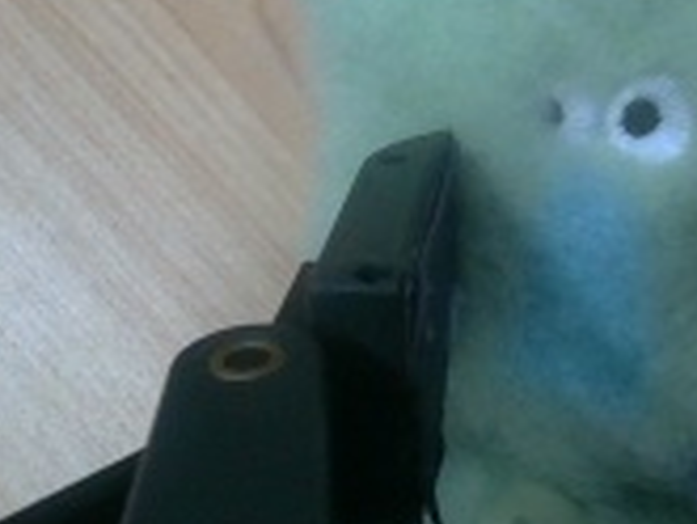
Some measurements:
In this photo, of point (x=48, y=327) and point (x=500, y=314), the one closer to the camera is point (x=500, y=314).
Of point (x=534, y=133) and point (x=327, y=128), the one farther from the camera is point (x=327, y=128).
The distance from the camera to the fuzzy green monster-face mitten at pixel (x=589, y=27) is 96 millimeters.
The range from the camera to point (x=162, y=230) is 132 millimeters.
In this image, point (x=107, y=175) is behind point (x=196, y=416) by roughly 70 millimeters.
The straight-line distance between point (x=500, y=314) and point (x=162, y=230) is 55 millimeters.
